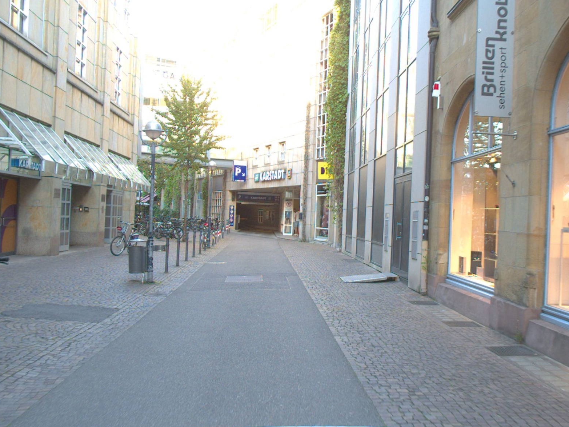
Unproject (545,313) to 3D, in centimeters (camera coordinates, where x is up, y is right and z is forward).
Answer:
(-117, 320, 714)

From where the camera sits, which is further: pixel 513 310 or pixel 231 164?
pixel 231 164

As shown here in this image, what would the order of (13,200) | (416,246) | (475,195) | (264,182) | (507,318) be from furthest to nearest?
1. (264,182)
2. (13,200)
3. (416,246)
4. (475,195)
5. (507,318)

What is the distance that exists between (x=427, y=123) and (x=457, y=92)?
151cm

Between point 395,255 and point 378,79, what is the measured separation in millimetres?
5803

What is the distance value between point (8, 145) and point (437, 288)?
11.3 meters

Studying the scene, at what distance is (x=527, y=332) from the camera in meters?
7.19

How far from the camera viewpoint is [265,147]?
1623 inches

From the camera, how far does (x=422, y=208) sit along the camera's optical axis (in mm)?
11932

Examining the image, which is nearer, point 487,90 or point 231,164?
point 487,90

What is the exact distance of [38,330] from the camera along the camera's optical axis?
7.65 m

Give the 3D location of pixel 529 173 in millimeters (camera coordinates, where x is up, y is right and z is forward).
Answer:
(486, 3105, 7360)

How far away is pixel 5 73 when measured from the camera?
15057mm

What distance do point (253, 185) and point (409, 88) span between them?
29.7 m

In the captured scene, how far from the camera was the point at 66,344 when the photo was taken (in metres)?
6.99

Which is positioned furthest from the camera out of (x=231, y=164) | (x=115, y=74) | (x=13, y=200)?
(x=231, y=164)

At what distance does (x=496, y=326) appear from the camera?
813 cm

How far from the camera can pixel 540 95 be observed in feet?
23.6

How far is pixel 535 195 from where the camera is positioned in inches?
285

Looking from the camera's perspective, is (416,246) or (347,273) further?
(347,273)

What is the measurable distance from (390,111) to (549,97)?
27.9 ft

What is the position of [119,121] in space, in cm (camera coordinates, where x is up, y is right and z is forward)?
(392, -737, 2644)

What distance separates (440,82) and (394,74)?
3970 millimetres
